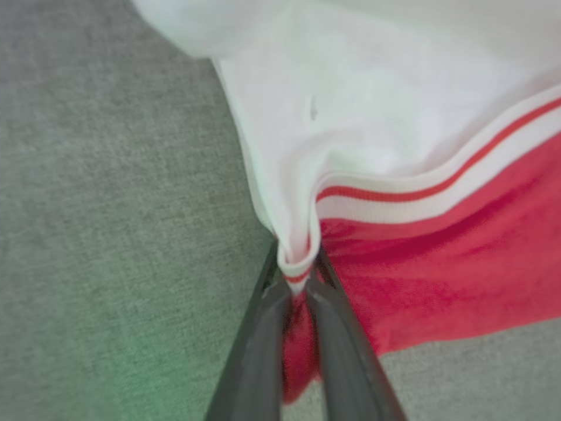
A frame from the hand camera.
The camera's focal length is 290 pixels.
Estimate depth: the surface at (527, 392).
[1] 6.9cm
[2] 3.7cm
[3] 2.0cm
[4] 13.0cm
[4] 13.0cm
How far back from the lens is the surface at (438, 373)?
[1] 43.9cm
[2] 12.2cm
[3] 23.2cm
[2] 12.2cm
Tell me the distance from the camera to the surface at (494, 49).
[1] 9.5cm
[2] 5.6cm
[1] 9.5cm
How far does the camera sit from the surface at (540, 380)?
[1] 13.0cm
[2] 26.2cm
[1] 13.0cm
